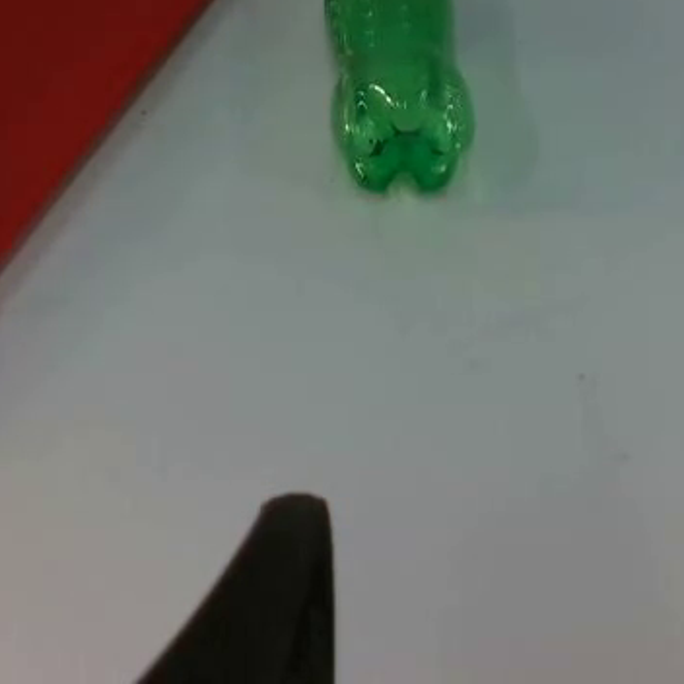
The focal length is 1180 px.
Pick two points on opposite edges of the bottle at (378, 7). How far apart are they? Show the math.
Real size ≈ 5.6 cm
Opposite edges: (328, 11), (452, 3)
Size in pixels = √((452 - 328)² + (11 - 3)²) = 124 px
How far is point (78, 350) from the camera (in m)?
0.467
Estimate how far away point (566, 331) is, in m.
0.462
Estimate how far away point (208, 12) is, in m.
0.600
